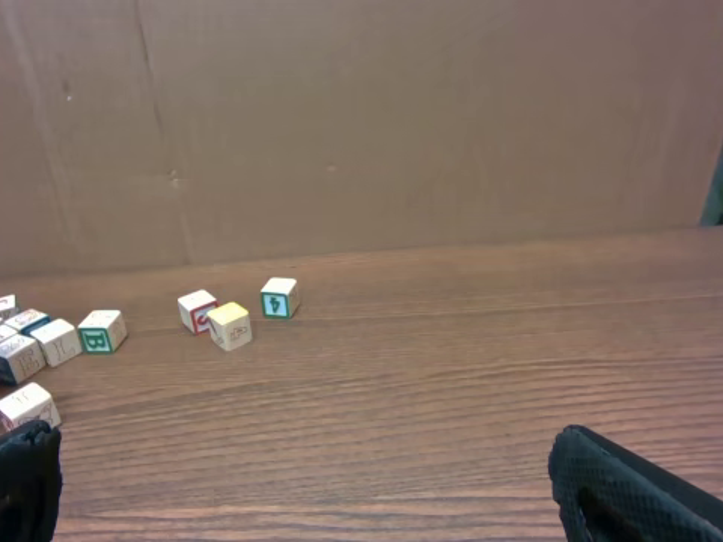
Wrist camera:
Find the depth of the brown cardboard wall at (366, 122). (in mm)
I'd say 568 millimetres.
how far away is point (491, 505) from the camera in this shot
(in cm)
That's 29.5 centimetres.
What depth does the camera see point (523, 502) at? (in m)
Roughly 0.297 metres.
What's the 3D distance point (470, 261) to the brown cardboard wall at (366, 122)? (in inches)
roughly 8.1 inches
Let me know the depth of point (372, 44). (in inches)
Maybe 20.9 inches.
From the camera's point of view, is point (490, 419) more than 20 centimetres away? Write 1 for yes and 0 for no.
1
